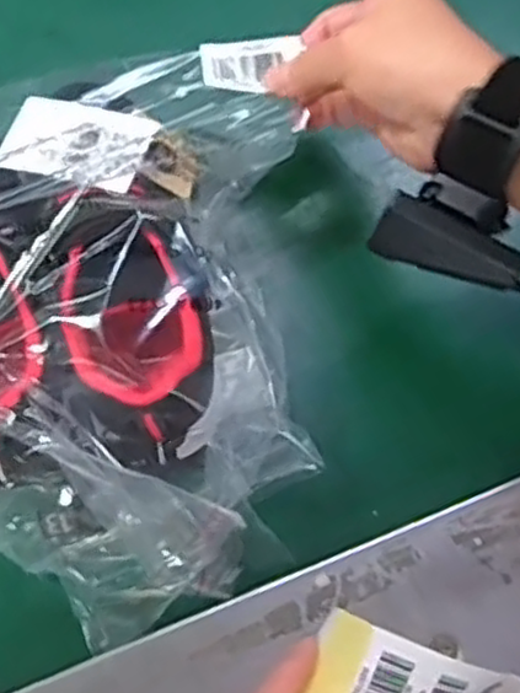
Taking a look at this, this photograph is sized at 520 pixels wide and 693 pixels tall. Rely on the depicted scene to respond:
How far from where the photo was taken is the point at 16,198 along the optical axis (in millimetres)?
420

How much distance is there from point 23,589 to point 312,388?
0.192 m

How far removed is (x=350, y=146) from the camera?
0.557m

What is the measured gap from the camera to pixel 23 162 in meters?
0.441

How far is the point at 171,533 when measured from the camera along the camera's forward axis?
0.365m

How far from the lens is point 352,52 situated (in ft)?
1.405

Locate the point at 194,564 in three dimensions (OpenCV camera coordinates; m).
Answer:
(-0.029, 0.096, 0.366)

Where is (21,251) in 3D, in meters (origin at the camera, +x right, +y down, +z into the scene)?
(-0.115, -0.045, 0.411)

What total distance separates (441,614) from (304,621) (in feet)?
0.222

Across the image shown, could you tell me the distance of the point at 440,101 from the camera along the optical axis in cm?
39.7

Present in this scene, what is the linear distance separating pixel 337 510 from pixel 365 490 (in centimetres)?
2.5

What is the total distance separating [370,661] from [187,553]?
0.292 feet

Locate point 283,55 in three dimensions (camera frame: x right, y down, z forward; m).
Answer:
(0.010, -0.148, 0.470)

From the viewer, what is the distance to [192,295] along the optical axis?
16.52 inches

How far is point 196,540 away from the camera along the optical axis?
1.199 feet

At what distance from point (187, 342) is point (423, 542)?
0.154 m

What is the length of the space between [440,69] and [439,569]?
0.759 feet

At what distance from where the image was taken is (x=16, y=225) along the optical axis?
1.360ft
